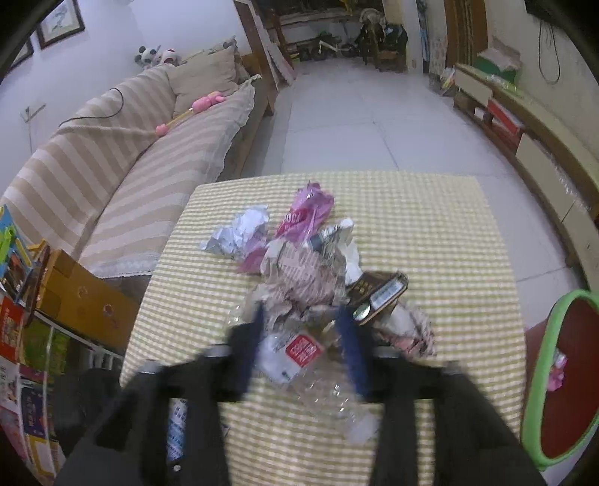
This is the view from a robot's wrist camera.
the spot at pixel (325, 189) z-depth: 34 centimeters.
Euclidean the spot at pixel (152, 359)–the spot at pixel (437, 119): 182 centimeters.
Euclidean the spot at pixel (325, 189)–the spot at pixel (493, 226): 26 centimeters.
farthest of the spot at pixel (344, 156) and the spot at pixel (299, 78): The spot at pixel (299, 78).
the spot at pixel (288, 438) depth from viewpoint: 17 centimeters.
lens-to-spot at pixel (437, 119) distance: 118 centimeters.
